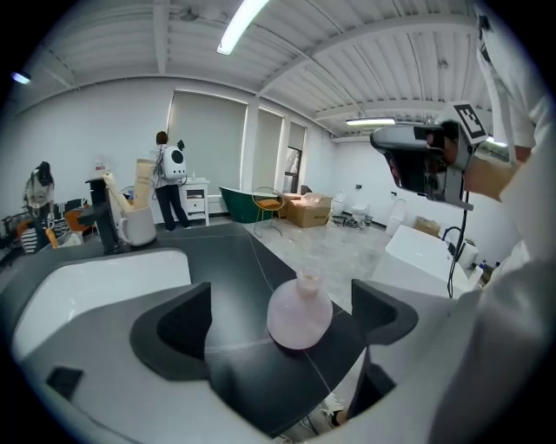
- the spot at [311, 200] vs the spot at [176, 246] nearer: The spot at [176, 246].
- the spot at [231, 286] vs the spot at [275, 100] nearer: The spot at [231, 286].
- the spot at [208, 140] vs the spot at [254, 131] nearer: The spot at [208, 140].
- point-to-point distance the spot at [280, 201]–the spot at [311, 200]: 0.70 meters.
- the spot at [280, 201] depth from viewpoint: 2.88 meters.
